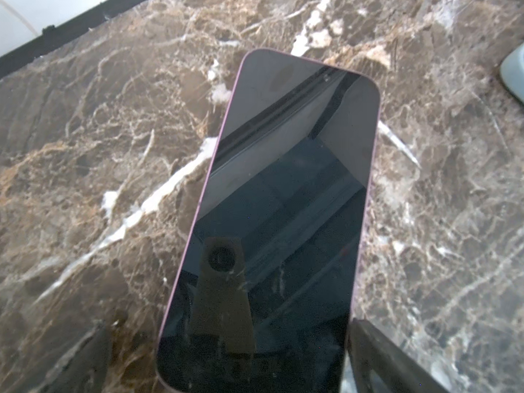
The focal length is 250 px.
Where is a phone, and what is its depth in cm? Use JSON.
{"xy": [251, 350], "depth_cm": 9.6}
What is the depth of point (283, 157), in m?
0.113
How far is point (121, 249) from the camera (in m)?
0.107
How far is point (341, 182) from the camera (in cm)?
11.2
